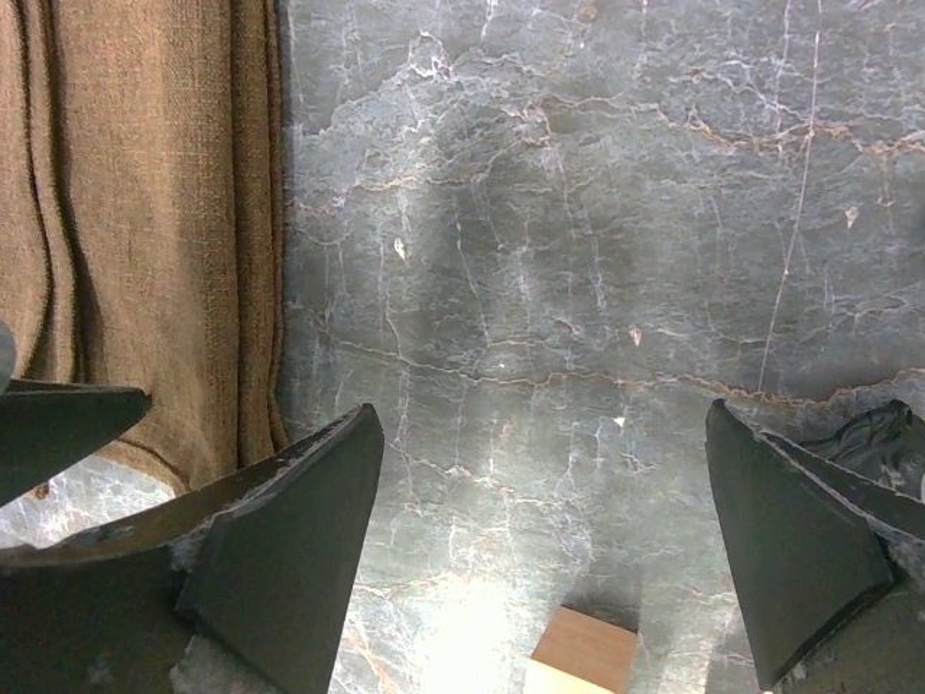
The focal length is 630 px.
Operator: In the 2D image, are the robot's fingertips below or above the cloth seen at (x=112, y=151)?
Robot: Below.
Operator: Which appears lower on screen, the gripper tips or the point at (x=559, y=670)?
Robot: The point at (x=559, y=670).
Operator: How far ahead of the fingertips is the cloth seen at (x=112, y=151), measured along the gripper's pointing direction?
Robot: 0.096 meters.
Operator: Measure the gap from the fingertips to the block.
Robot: 0.072 meters.
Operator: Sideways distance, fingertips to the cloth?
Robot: Left by 0.141 meters.
